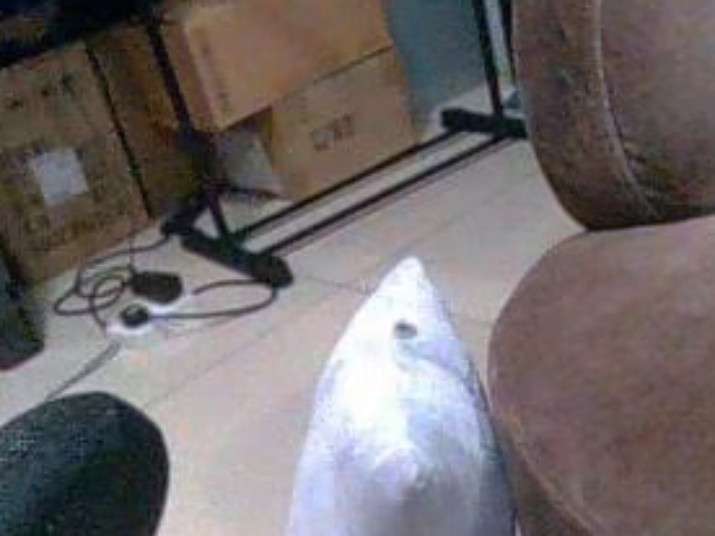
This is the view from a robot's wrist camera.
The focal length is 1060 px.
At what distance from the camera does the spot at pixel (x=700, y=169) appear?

~29.2 in

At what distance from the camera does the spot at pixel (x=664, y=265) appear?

~26.0 in

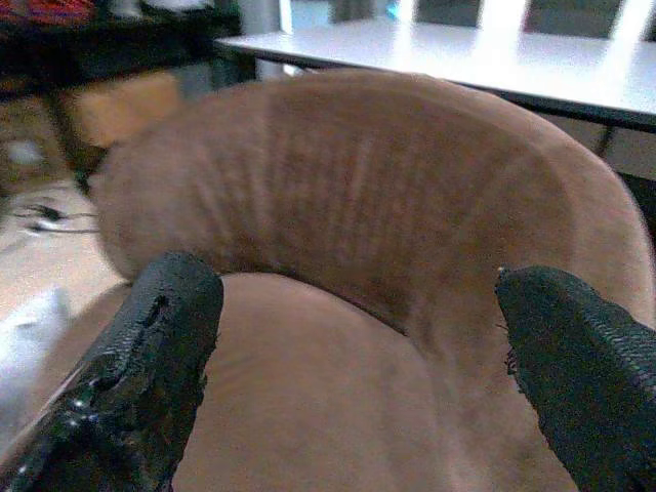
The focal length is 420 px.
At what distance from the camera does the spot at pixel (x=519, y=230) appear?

~18.7 in

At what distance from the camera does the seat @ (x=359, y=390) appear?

~22.8 in

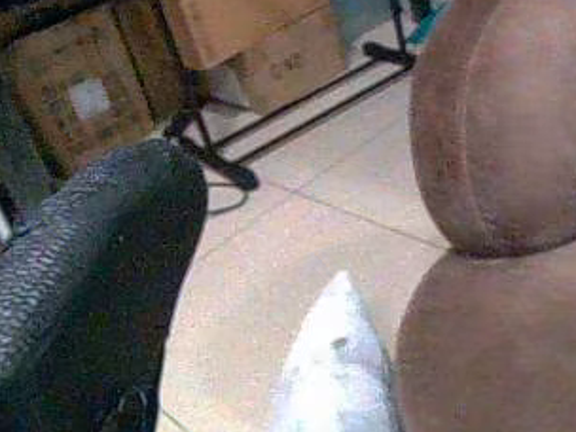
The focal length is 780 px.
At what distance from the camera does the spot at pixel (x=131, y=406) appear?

~3.2 in

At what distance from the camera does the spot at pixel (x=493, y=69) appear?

~29.5 in

